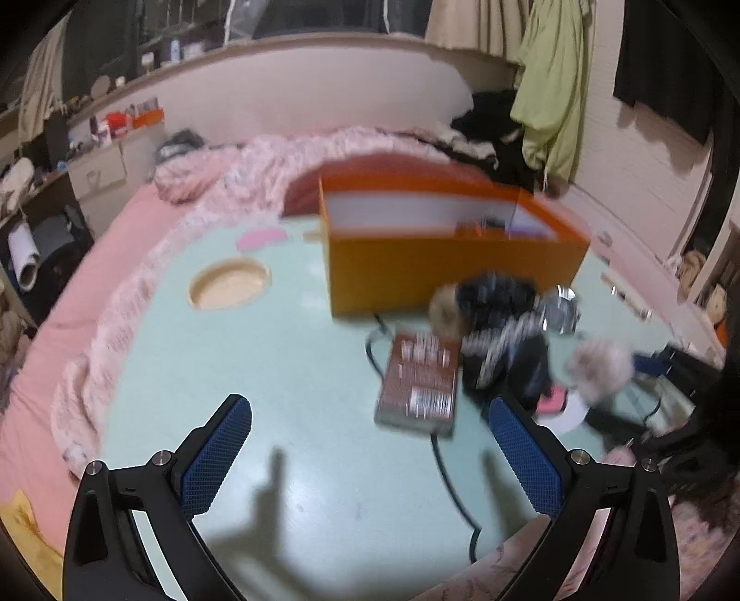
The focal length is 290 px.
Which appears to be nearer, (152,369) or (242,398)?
(242,398)

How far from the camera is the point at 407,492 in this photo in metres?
0.119

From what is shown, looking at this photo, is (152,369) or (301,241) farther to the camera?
(301,241)

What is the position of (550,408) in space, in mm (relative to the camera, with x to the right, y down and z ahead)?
(120, 63, 154)

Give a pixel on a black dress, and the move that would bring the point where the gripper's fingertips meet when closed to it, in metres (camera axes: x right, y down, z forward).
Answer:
(500, 324), offset (0.069, -0.029, 0.009)

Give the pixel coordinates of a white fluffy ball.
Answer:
(601, 365)

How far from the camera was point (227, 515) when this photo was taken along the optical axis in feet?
0.326

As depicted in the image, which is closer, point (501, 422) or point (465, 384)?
point (501, 422)

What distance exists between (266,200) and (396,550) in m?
0.710

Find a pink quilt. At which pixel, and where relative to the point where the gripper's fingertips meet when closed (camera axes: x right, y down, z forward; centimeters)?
(199, 180), offset (-55.7, -47.0, 60.7)

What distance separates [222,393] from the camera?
15.2cm

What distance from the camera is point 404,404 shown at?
137 millimetres

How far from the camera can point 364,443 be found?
0.138 meters

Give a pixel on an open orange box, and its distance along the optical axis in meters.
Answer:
(444,273), 0.193 meters

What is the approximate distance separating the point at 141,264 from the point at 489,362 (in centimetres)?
48.6

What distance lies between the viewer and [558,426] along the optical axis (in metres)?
0.144

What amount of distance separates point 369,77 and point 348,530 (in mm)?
1528

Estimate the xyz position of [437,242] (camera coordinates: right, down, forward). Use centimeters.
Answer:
(4.3, -4.6, 17.4)

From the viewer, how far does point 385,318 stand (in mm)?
208

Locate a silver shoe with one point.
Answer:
[562,308]

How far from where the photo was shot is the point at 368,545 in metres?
0.098

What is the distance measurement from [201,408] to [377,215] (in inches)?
9.42

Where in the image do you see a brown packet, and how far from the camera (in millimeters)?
(419, 384), 145 millimeters
